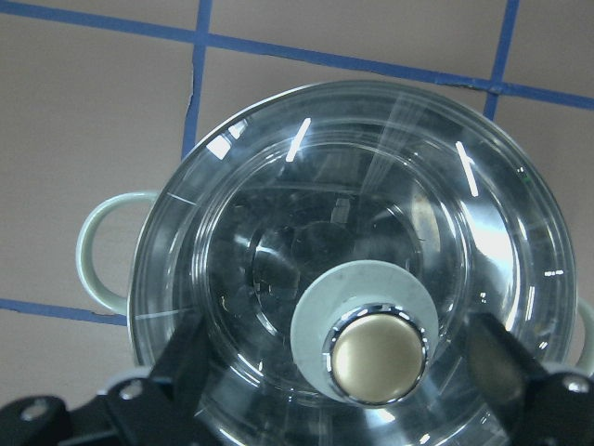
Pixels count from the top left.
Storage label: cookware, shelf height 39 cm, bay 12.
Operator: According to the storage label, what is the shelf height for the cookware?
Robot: The shelf height for the cookware is 39 cm.
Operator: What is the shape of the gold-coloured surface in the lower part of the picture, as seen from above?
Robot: The gold-coloured surface is round.
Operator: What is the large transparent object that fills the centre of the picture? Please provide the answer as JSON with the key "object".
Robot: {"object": "glass lid"}
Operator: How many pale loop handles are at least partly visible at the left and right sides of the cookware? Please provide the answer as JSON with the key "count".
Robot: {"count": 2}
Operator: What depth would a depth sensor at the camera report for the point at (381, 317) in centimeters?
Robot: around 17.1 cm
